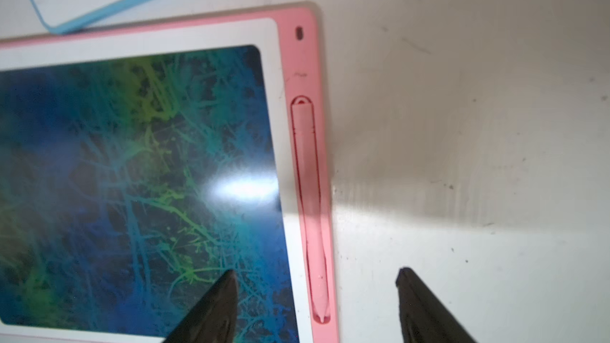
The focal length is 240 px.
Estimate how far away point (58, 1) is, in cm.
10.3
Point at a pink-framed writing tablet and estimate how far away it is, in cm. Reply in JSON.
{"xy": [145, 138], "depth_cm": 11.8}
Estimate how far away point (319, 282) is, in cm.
13.3
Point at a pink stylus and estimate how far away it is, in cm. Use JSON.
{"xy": [301, 106], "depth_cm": 10.7}
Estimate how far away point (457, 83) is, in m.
0.099
